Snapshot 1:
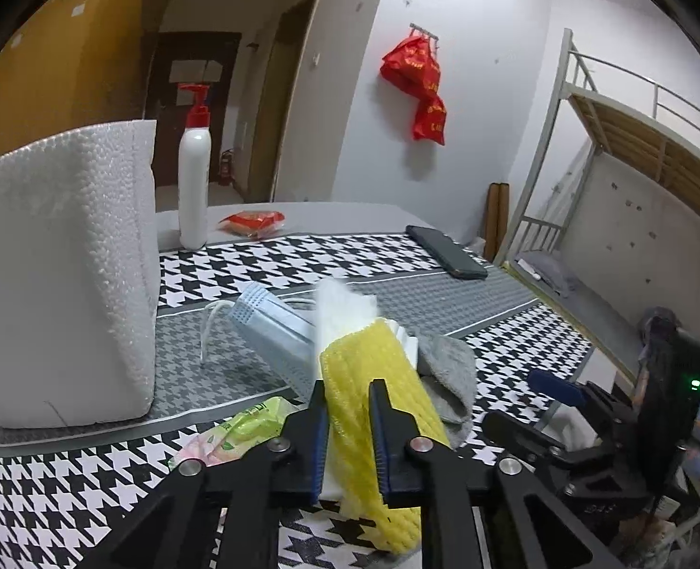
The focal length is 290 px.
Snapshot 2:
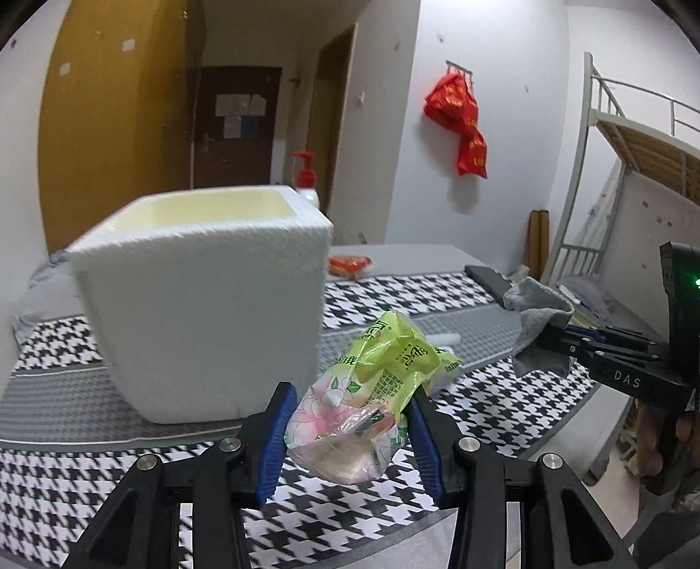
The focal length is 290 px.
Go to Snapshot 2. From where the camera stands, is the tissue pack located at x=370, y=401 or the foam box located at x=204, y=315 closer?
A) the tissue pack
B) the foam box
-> A
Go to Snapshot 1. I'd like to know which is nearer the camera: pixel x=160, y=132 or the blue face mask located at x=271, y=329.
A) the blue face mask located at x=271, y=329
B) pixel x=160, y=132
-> A
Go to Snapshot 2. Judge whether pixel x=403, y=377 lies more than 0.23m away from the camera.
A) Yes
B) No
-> B
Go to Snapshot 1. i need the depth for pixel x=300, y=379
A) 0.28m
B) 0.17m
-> B
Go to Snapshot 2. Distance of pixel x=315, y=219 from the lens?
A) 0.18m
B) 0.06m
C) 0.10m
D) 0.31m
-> A
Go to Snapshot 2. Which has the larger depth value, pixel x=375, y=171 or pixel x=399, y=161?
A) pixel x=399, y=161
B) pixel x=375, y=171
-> B
